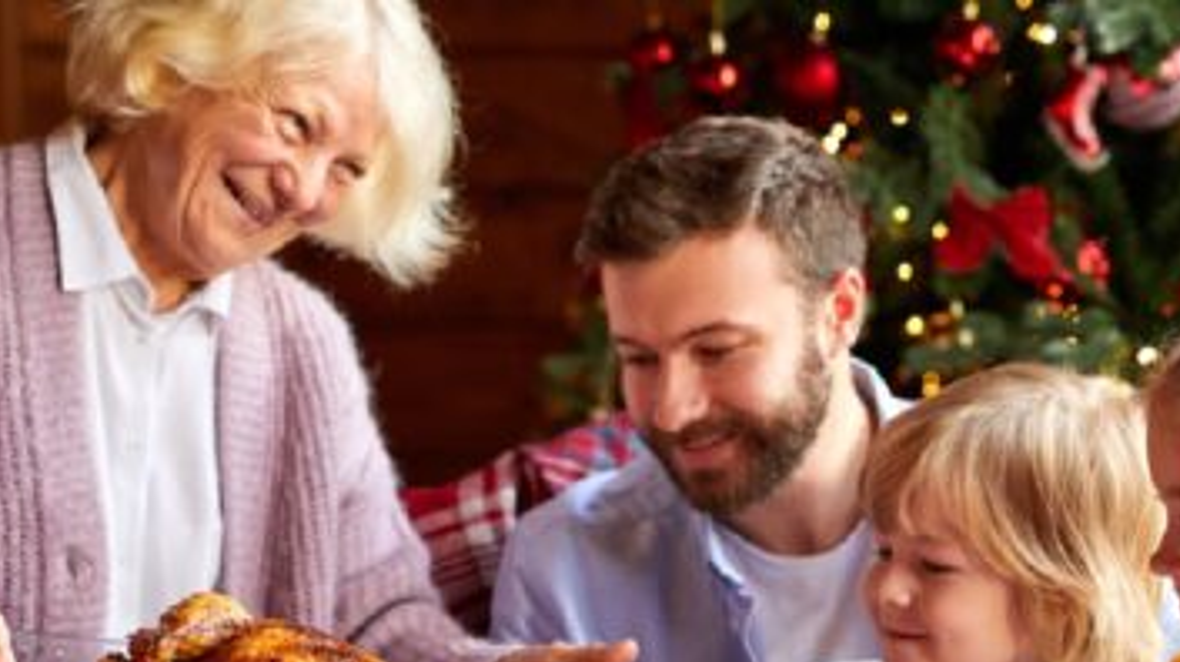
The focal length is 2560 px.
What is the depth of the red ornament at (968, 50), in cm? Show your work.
Edges: (964, 12), (964, 79)
Physical size ≈ 7.3 cm
Size in the image = 79 - 12 = 67 px
Depth = focal length * physical size / size in the image = 2560 * 7.3 / 67 = 278.9 cm
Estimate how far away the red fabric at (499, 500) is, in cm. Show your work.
Edges: (415, 529), (638, 442)
Physical size ≈ 23.9 cm
Size in the image = sqrt((638 - 415)^2 + (529 - 442)^2) = 239 px
Depth = focal length * physical size / size in the image = 2560 * 23.9 / 239 = 256.0 cm
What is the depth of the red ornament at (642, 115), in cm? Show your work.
Edges: (637, 81), (637, 147)
Physical size ≈ 8.0 cm
Size in the image = 147 - 81 = 66 px
Depth = focal length * physical size / size in the image = 2560 * 8.0 / 66 = 310.3 cm
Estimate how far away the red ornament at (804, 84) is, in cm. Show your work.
Edges: (809, 42), (810, 126)
Physical size ≈ 9.4 cm
Size in the image = sqrt((810 - 809)^2 + (126 - 42)^2) = 84 px
Depth = focal length * physical size / size in the image = 2560 * 9.4 / 84 = 286.5 cm
